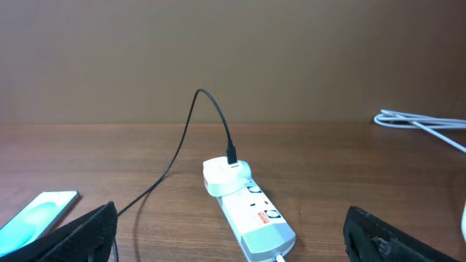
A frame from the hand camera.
Q: Would a move to the left bring the gripper in line with the phone located at [34, 220]? Return a boolean.
A: True
Q: Quick check: fingertips to the phone located at [34, 220], along the approach axis, how far (centimeters)? Number only.
A: 17.8
